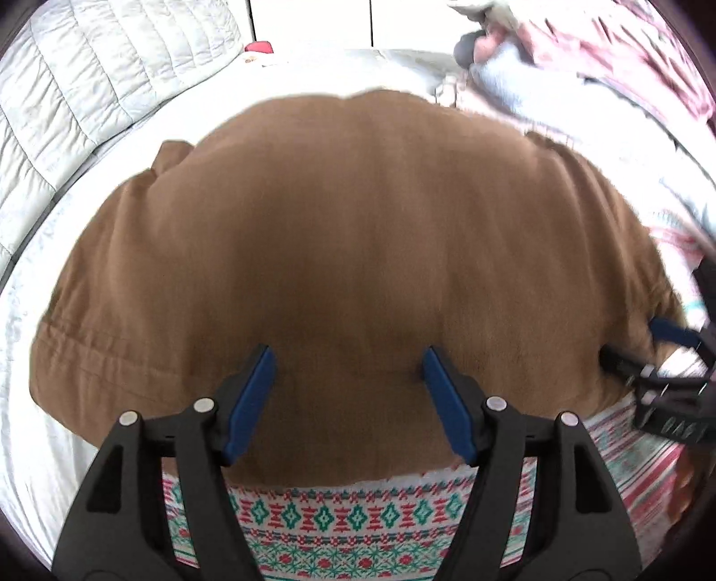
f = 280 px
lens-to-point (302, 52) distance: 89.2 cm.
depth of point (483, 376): 11.8 cm.
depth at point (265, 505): 11.5 cm.
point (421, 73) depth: 57.8 cm.
